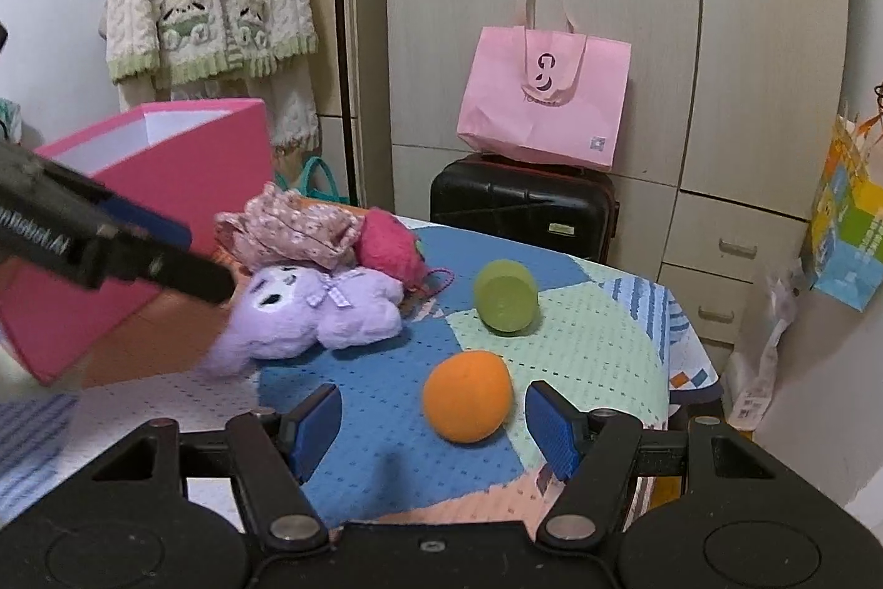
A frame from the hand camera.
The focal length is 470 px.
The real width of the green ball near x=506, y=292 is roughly 3.8cm.
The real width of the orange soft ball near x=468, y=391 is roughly 4.2cm.
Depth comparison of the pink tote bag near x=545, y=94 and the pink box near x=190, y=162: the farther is the pink tote bag.
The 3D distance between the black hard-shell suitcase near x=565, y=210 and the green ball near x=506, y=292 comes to 60.1cm.
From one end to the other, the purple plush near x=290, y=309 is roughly 10.6cm.
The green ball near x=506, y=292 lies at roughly 27.3cm from the camera.
